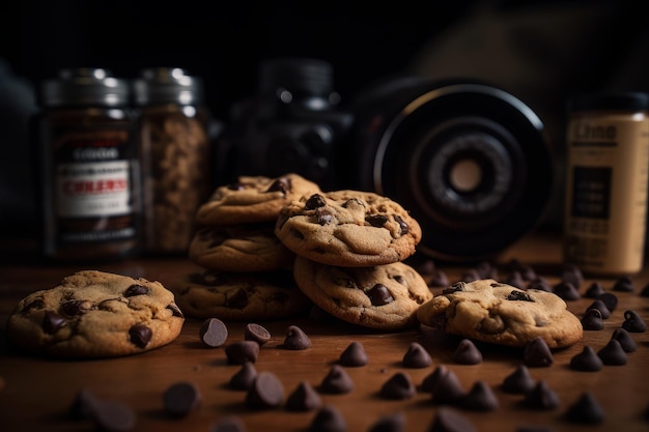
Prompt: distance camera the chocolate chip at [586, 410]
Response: Its depth is about 36.3 cm.

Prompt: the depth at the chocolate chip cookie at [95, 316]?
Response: The chocolate chip cookie at [95, 316] sits about 41.5 cm away.

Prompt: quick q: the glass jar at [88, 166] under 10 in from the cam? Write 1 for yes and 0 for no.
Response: 0

